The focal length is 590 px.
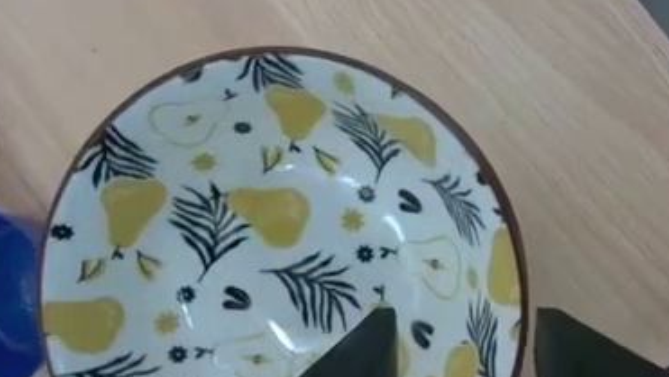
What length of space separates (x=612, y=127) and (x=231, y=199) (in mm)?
115

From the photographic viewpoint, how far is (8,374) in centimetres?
40.1

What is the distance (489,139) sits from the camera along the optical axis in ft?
0.593

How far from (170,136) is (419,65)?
0.079 m

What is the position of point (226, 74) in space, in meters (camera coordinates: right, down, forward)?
(-0.026, -0.027, 0.150)

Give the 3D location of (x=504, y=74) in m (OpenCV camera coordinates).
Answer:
(0.053, -0.035, 0.180)

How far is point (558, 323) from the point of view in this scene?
0.302ft

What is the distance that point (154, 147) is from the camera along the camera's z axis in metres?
0.158

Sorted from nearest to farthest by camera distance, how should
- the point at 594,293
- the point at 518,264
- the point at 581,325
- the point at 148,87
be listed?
the point at 581,325 → the point at 518,264 → the point at 148,87 → the point at 594,293

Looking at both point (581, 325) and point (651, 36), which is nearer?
point (581, 325)

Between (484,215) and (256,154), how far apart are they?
6.7 centimetres

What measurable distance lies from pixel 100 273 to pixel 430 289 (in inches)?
3.45

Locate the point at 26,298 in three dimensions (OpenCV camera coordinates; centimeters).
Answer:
(-20.9, 7.6, 42.3)

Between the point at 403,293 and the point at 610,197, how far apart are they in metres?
0.070

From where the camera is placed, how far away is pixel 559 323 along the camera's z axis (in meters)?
0.092

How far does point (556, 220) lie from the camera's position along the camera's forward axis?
0.571ft

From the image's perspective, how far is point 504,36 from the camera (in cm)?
18.0

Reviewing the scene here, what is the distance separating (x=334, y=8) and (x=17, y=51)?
310 mm

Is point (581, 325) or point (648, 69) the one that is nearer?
point (581, 325)

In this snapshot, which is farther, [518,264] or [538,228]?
[538,228]

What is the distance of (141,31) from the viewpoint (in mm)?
219

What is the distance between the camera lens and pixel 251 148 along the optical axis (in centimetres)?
16.7

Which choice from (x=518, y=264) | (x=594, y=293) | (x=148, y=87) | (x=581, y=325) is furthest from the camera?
(x=594, y=293)
